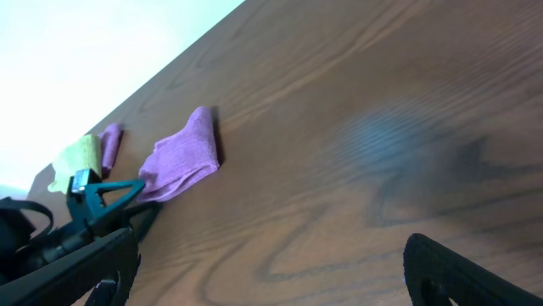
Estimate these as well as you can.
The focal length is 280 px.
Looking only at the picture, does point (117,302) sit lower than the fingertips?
Yes.

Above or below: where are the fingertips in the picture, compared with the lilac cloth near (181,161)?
In the picture, the fingertips are below the lilac cloth near (181,161).

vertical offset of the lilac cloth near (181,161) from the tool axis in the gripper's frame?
Shift 125mm down.

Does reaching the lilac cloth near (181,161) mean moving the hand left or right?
My answer: left.

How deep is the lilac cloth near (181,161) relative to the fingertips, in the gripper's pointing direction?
318mm more.

